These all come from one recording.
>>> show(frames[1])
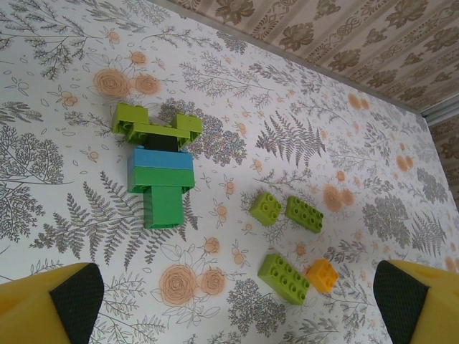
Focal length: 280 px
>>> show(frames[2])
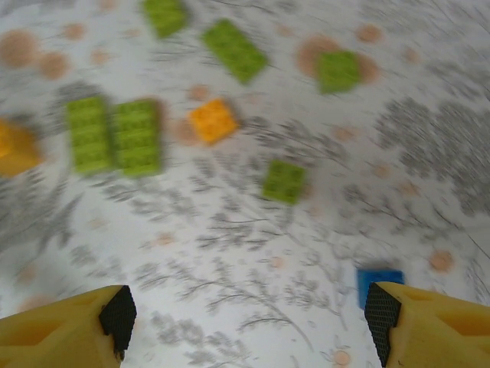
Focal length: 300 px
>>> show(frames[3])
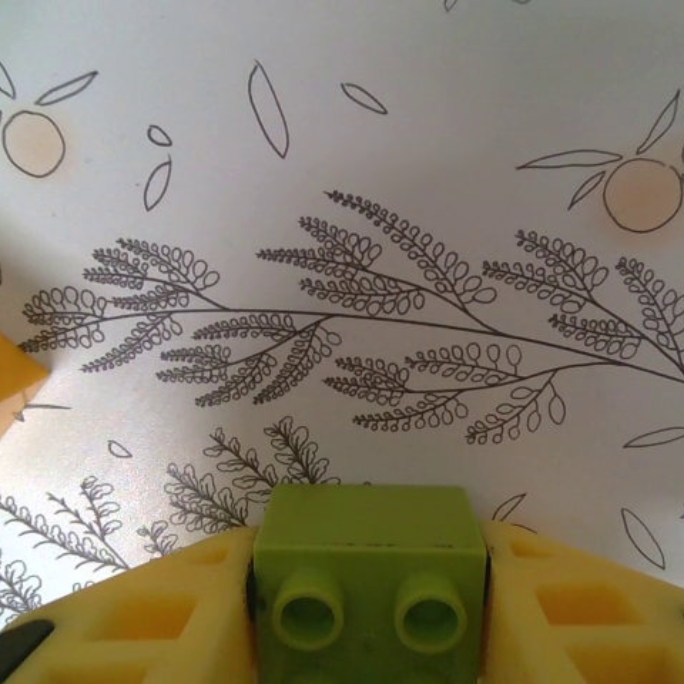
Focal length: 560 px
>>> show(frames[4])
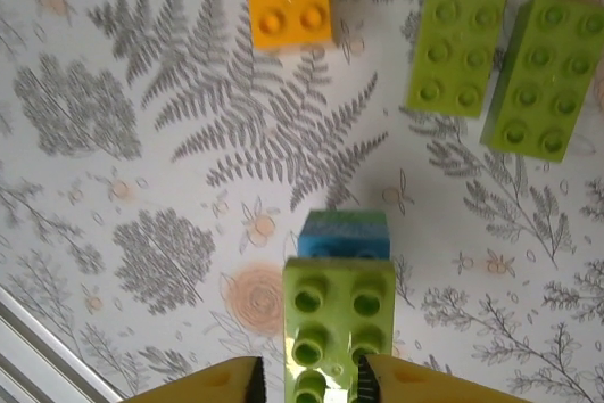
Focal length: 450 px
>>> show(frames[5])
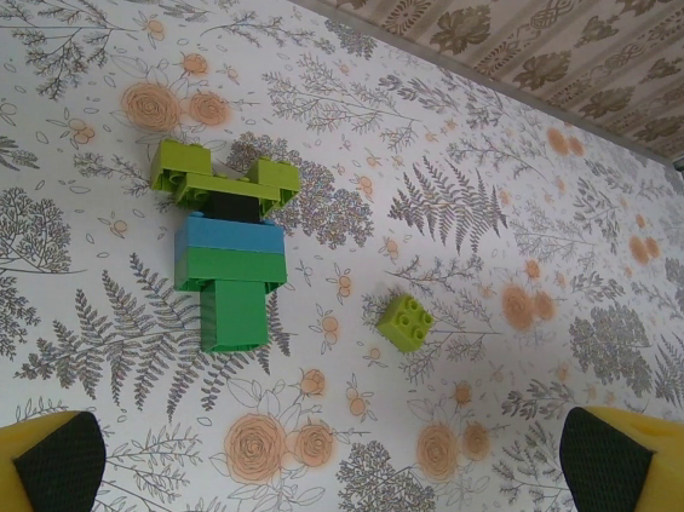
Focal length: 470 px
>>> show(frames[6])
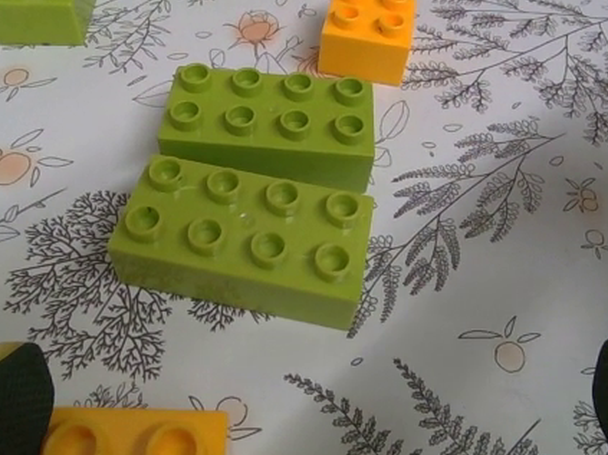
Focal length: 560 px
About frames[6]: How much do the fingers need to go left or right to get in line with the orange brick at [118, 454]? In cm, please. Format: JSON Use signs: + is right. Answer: {"right_cm": -3.3}
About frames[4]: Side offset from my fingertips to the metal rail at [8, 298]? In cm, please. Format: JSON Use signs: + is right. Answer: {"right_cm": -18.1}
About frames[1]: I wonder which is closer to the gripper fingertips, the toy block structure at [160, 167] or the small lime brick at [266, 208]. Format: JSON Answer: {"value": "toy block structure"}
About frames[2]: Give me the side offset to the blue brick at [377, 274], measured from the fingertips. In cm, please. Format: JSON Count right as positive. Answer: {"right_cm": 10.4}
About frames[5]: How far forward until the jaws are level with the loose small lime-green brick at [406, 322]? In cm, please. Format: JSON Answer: {"value_cm": 22.9}
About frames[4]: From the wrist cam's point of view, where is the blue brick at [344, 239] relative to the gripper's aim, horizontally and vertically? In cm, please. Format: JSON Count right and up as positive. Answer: {"right_cm": 1.1, "up_cm": 0.1}
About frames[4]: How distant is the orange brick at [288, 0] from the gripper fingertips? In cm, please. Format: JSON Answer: {"value_cm": 13.8}
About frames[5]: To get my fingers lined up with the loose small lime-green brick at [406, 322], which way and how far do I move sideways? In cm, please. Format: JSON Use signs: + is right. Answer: {"right_cm": 6.1}
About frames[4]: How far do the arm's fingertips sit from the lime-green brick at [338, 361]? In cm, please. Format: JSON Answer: {"value_cm": 3.7}
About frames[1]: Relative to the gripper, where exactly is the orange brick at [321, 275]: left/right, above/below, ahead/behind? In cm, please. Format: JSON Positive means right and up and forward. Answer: {"right_cm": 11.6, "up_cm": -21.2, "forward_cm": 20.2}
